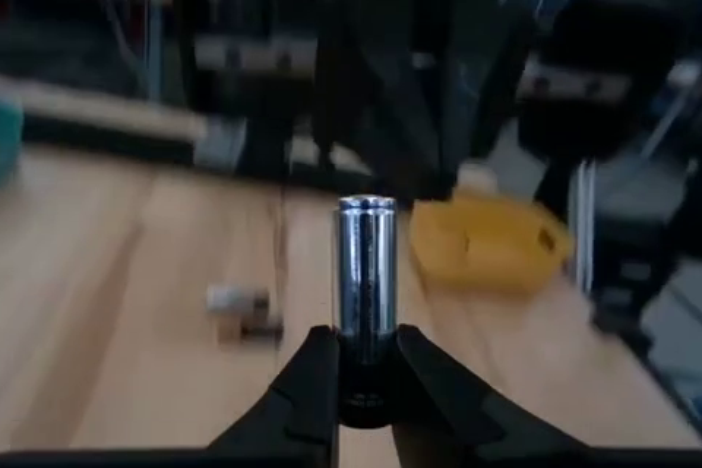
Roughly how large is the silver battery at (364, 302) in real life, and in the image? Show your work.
True size ≈ 3.4 cm
Edge pixels: (364, 195), (364, 364)
Size in the image = 364 − 195 = 169 px
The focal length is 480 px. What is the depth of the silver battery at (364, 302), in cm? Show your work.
Depth = focal length × true size ÷ size in the image = 480 × 3.4 ÷ 169 = 9.7 cm
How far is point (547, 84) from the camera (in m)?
0.18
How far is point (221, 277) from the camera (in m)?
0.41
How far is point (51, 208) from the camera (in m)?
0.44
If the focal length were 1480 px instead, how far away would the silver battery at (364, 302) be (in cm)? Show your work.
Depth = focal length × true size ÷ size in the image = 1480 × 3.4 ÷ 169 = 29.8 cm
